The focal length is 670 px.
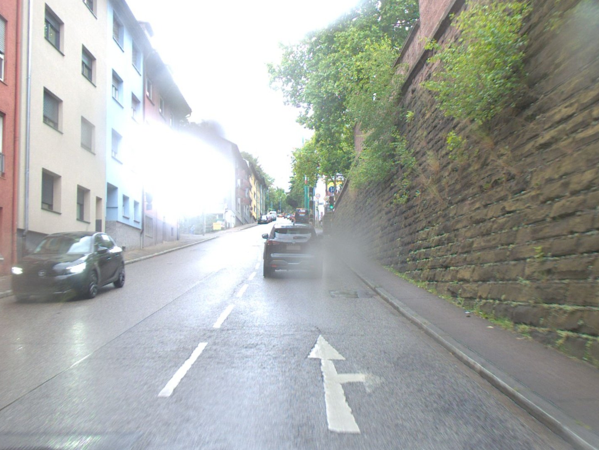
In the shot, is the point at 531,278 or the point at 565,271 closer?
the point at 565,271

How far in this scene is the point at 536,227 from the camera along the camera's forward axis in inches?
385

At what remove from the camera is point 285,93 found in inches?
1993

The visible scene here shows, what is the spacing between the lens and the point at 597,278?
7533 millimetres

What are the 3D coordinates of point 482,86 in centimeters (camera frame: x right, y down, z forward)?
(365, -263, 1342)

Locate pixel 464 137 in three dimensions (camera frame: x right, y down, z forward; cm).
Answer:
(362, -182, 1474)

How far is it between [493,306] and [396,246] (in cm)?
1129

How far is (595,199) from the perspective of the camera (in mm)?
7903

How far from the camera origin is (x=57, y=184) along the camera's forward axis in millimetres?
24959

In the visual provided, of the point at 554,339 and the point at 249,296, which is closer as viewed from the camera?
the point at 554,339

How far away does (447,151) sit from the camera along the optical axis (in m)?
16.7

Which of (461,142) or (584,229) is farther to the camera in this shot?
(461,142)

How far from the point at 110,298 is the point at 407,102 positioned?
49.2 feet

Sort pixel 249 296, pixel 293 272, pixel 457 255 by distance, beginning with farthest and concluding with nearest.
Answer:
pixel 293 272, pixel 249 296, pixel 457 255

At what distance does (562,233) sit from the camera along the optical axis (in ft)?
28.9

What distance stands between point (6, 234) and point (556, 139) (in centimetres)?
1661

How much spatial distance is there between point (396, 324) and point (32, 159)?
50.6 ft

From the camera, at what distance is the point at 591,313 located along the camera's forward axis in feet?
24.7

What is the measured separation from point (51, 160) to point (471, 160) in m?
15.8

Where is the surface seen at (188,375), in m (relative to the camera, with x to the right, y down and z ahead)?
(-1.18, 1.52, 7.14)

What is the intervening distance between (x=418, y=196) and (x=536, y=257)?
34.3 feet

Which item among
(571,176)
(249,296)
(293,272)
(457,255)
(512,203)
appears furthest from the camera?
(293,272)

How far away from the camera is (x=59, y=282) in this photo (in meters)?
14.9
